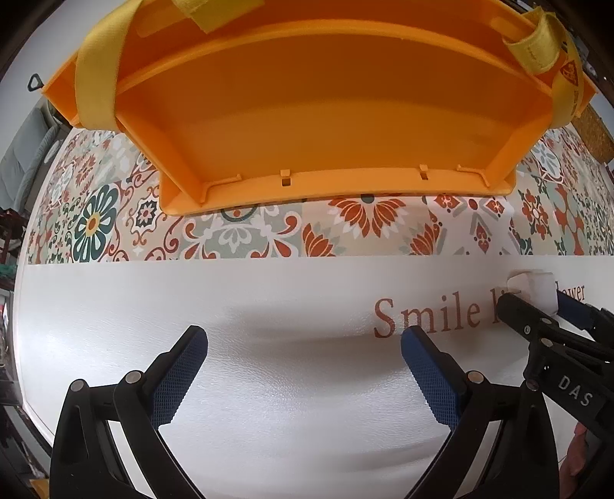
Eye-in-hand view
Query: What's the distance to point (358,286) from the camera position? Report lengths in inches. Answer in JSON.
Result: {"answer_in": 5.5}
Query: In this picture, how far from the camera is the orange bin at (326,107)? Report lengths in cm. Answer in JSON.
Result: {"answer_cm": 9.5}
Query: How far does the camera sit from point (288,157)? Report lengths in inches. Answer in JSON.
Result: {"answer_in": 5.2}
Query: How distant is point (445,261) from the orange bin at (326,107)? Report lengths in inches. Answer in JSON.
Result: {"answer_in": 4.7}
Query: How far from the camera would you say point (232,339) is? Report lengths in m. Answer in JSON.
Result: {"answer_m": 0.137}
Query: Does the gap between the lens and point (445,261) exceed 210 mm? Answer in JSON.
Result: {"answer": false}
